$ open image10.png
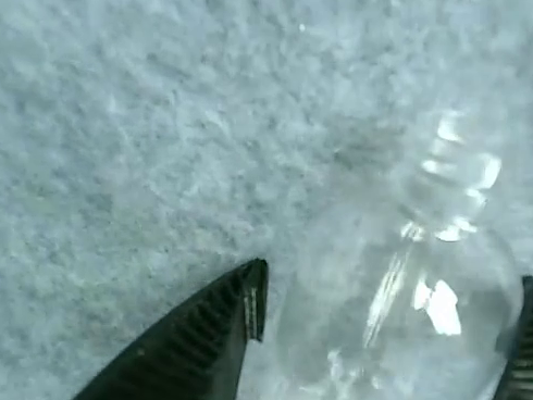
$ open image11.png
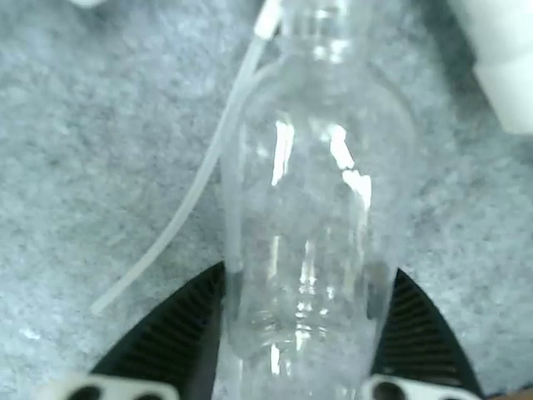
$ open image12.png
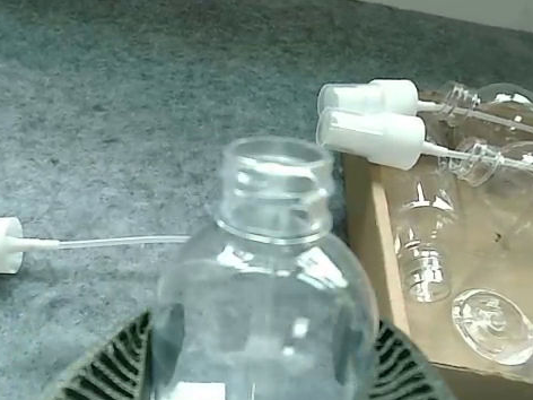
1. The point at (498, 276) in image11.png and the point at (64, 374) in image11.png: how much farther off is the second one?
3.0 cm.
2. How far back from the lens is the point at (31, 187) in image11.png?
11.4 cm.
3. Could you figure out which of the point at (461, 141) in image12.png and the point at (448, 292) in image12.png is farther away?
The point at (461, 141) in image12.png.
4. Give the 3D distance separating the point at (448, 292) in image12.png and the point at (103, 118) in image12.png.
19.9 cm.
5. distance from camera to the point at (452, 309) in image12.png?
23.6 cm.
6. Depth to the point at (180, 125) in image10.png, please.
10.4 cm.
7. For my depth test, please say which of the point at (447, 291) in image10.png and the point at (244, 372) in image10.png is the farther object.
The point at (244, 372) in image10.png.
